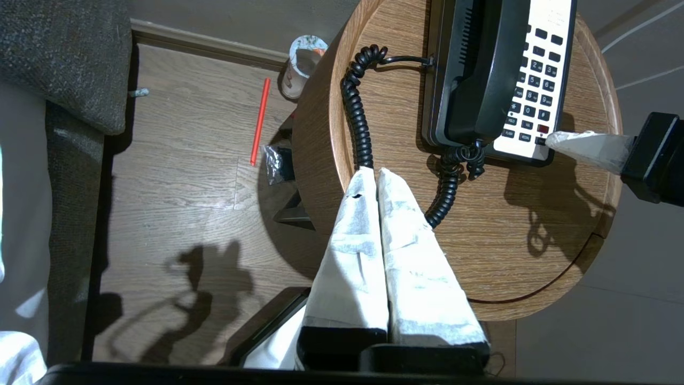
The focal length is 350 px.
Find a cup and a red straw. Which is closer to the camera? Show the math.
Cup: at (304, 59), depth ≈ 78.2 cm
Red straw: at (260, 120), depth ≈ 90.9 cm
Comparison: 78.2 < 90.9
Answer: cup
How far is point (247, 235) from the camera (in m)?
0.880
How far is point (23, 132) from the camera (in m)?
0.384
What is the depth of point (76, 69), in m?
0.430
